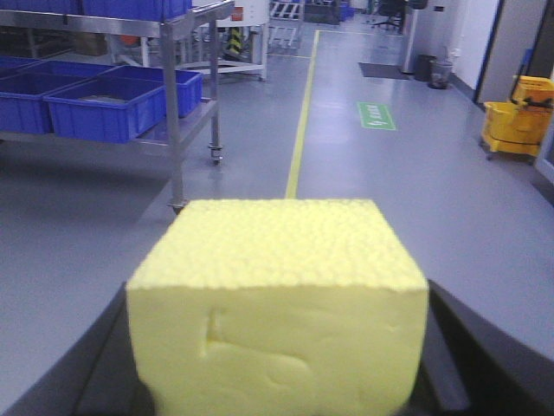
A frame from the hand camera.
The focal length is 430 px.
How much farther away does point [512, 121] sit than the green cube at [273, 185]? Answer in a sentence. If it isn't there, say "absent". absent
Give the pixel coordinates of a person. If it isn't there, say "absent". absent
